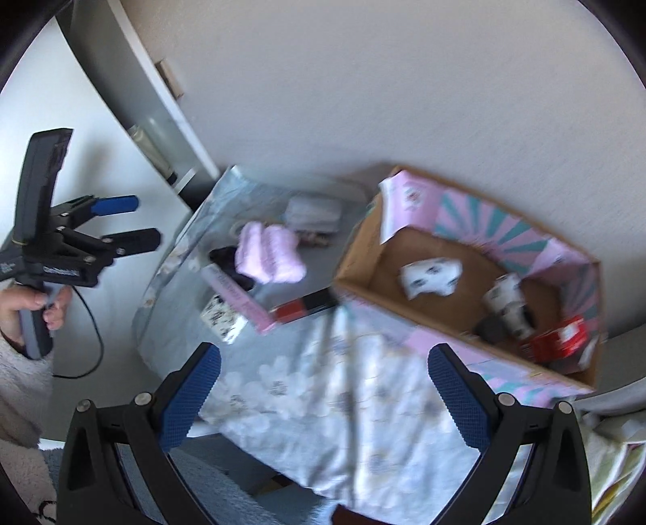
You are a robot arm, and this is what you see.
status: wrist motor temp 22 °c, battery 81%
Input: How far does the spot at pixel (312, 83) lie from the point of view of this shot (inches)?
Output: Roughly 8.4 inches.
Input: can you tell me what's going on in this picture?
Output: a hand-held gripper looks down at a cloth-covered surface with an open box and some small items on it, while a person's hand holds another black gripper on the left.
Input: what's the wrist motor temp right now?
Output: 22 °c
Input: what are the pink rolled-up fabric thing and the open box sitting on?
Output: they're on a pale, floral-patterned cloth.
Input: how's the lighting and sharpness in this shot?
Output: it's lit fairly softly and a bit dim, with the image looking slightly soft but still clear enough to make things out.
